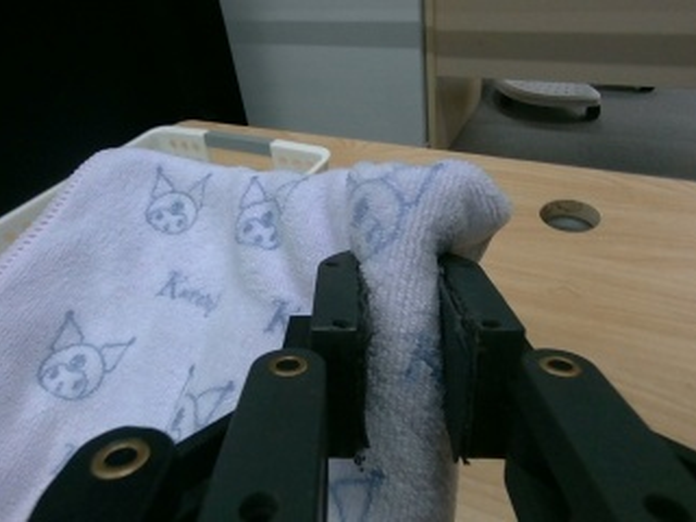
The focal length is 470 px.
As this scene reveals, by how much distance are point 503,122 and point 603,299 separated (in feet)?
5.31

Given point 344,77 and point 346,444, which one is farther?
point 344,77

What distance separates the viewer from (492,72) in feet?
4.43

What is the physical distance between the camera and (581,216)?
0.41 metres

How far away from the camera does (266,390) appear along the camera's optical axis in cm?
6.4

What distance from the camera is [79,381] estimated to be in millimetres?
130

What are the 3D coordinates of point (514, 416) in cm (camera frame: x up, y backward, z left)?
(-2.4, -7.3, -2.6)

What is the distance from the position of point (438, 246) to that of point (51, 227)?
140 millimetres

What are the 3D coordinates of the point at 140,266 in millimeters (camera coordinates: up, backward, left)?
(-2, -163, 71)

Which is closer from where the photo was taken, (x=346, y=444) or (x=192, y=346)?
(x=346, y=444)

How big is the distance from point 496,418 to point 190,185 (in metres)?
0.14

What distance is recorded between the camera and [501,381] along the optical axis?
74mm

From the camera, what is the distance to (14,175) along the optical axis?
3.342 ft

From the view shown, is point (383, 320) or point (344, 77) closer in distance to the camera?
point (383, 320)

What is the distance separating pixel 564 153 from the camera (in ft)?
5.16

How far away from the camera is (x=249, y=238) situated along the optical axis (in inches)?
6.39

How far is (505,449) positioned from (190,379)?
0.279ft

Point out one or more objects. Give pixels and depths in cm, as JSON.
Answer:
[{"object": "towel", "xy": [405, 316], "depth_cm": 8.6}]
